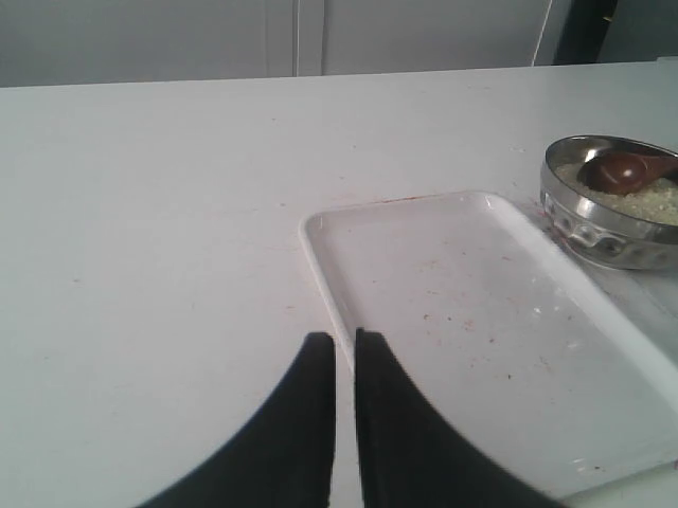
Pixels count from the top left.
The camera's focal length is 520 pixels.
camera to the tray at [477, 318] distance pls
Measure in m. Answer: Its depth is about 0.402 meters.
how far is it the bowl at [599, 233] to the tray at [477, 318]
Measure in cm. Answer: Best guess: 12.9 centimeters.
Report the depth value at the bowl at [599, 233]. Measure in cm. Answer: The depth is 43.1 centimeters.
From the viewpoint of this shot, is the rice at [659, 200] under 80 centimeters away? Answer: Yes
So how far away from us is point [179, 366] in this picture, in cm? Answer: Its depth is about 35.1 centimeters.
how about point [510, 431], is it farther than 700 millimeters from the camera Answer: No
